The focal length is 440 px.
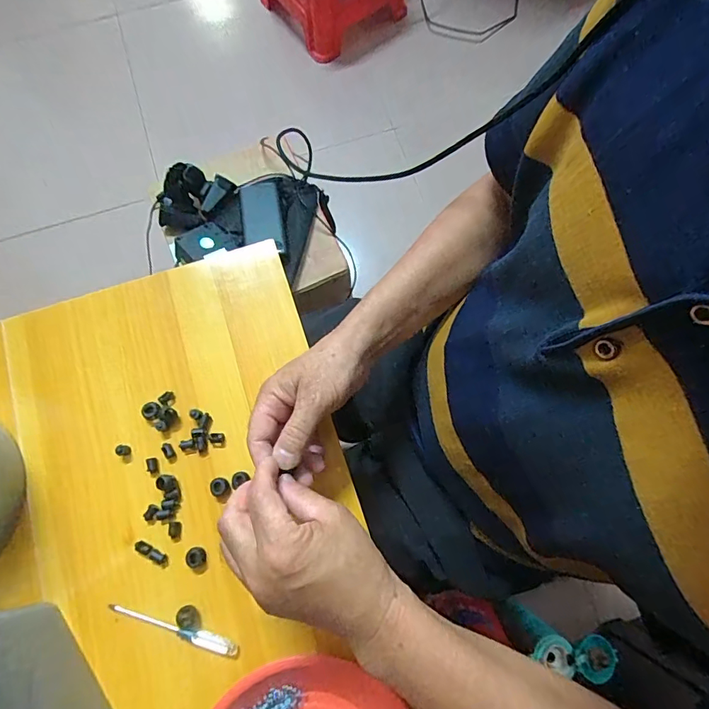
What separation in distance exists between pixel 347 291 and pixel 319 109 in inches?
29.20

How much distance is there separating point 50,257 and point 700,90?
4.480ft

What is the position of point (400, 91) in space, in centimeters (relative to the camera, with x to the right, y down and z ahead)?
(14.1, -81.1, 136.9)

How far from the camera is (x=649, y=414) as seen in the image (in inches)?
8.13

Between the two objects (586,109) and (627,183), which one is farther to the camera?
(586,109)

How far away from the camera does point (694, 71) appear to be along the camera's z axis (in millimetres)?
195

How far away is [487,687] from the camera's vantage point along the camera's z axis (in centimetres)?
27.3

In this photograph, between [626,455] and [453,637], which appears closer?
[626,455]

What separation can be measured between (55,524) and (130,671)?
0.487ft

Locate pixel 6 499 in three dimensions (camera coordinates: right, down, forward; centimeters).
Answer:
(-31.2, 13.0, 39.7)

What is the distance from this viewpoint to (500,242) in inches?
16.26

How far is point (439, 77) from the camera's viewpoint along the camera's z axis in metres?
1.406

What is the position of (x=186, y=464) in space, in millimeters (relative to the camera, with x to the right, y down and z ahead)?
(-163, 107, 430)

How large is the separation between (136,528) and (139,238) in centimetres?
103.2

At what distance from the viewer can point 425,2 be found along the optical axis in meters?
1.368

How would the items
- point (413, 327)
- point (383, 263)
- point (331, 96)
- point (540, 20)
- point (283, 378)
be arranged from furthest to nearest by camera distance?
point (540, 20) > point (331, 96) > point (383, 263) > point (413, 327) > point (283, 378)

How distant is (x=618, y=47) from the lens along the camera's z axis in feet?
0.780

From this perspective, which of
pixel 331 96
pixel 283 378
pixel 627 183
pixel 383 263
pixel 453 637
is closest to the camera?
pixel 627 183

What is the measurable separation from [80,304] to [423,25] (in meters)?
1.415

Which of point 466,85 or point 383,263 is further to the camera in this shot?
point 466,85

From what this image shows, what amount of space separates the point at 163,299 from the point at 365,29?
121.0cm

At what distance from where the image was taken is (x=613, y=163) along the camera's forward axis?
0.748ft

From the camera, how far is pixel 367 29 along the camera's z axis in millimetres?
1274
